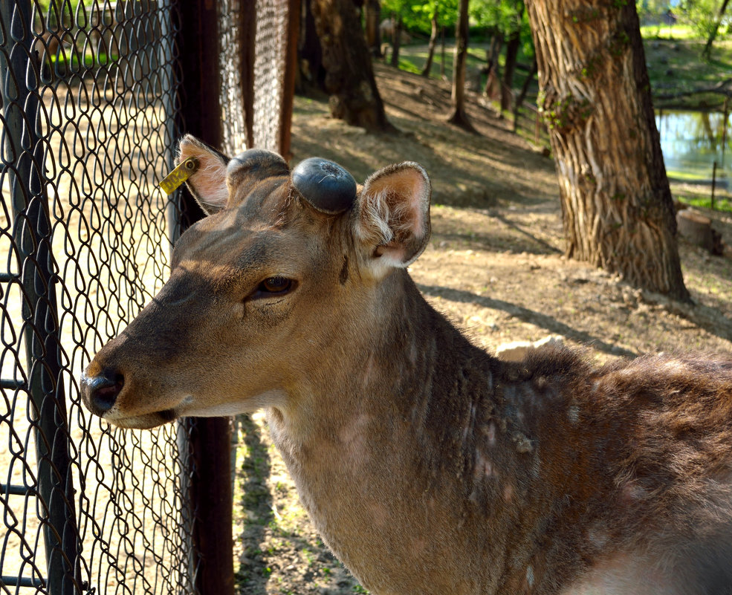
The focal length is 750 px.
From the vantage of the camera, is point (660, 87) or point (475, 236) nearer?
point (475, 236)

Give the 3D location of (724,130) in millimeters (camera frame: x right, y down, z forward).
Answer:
(11111, -5176, 23297)

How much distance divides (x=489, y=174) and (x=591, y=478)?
14385 millimetres

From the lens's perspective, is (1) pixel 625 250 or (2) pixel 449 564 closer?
(2) pixel 449 564

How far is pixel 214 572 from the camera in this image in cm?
353

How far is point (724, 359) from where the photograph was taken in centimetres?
308

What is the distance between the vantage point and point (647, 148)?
294 inches

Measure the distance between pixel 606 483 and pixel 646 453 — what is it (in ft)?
0.58

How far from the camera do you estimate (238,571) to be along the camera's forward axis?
415 cm

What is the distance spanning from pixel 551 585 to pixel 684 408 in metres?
0.79

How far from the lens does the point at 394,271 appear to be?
2709mm

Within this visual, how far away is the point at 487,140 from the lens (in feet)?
66.5

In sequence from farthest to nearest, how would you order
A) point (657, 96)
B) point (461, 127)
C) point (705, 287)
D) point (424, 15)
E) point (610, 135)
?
point (657, 96)
point (424, 15)
point (461, 127)
point (705, 287)
point (610, 135)

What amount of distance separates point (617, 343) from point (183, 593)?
4.63 metres

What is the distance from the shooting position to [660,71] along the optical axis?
45781 mm

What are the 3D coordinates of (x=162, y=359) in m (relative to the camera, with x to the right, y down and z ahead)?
(-0.61, 0.19, 2.27)

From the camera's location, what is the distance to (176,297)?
2.36 metres

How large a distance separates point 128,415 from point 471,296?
216 inches

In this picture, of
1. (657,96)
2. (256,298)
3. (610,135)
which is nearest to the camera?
(256,298)

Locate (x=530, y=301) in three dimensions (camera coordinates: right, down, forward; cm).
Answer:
(162, 4, 740)

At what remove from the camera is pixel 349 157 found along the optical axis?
14.6 meters

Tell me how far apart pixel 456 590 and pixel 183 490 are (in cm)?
135

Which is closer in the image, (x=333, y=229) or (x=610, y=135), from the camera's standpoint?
(x=333, y=229)
